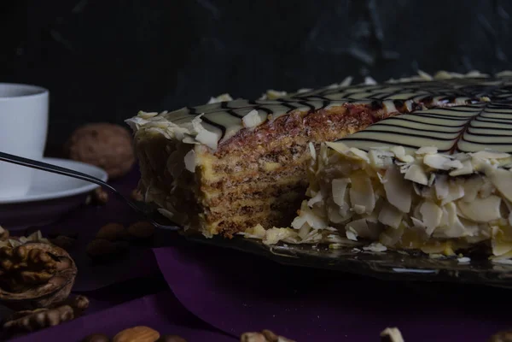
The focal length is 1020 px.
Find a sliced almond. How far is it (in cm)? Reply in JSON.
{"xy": [398, 190], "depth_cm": 34.4}
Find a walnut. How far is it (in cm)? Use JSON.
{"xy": [102, 147], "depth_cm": 51.9}
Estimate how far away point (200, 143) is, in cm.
36.1
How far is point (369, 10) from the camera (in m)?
0.661
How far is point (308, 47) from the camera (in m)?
0.676
